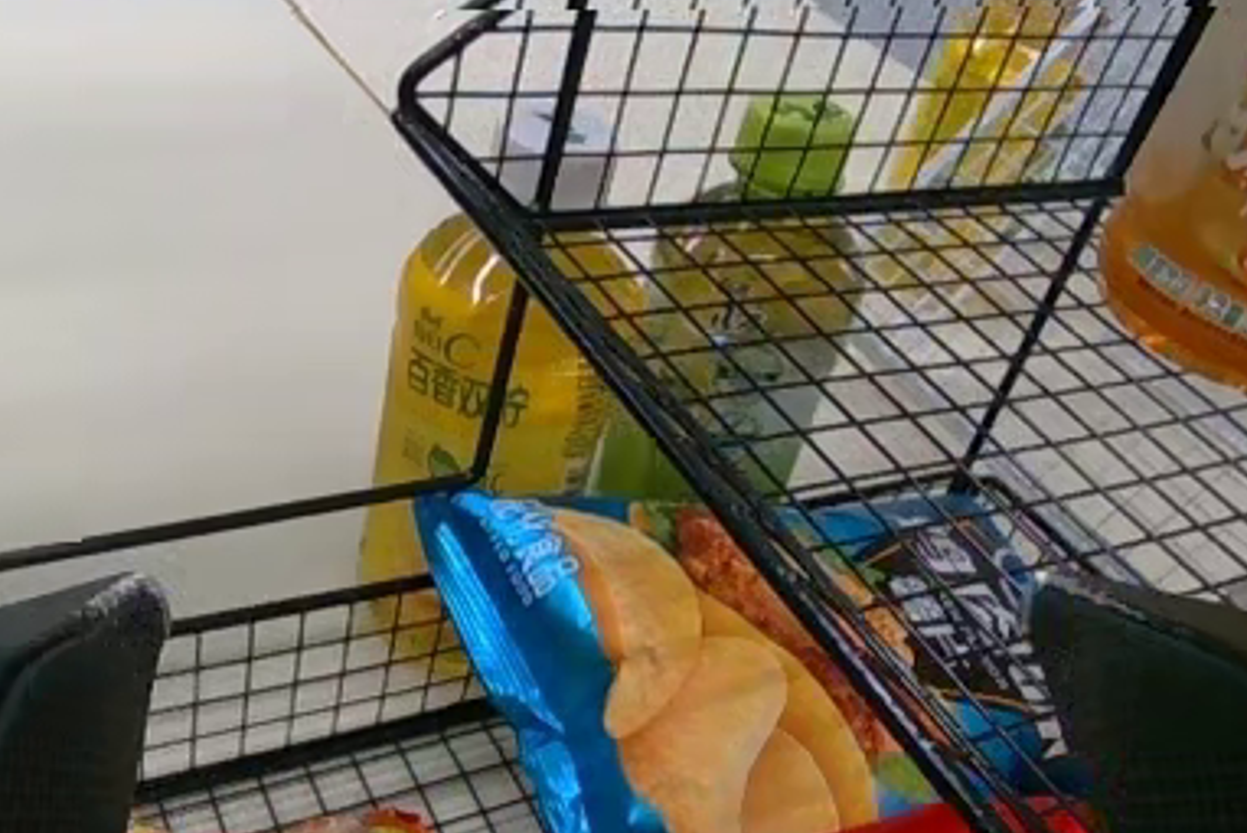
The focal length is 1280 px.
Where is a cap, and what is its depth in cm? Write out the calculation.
Location: (794, 145)
Edges: (736, 145), (850, 145)
Size in pixels = 850 - 736 = 114 px
Actual size ≈ 3.1 cm
Distance from the camera = focal length · actual size / size in pixels = 1280 · 3.1 / 114 = 34.8 cm
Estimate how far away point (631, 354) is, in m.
0.209
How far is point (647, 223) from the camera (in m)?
0.306
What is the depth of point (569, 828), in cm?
26.5
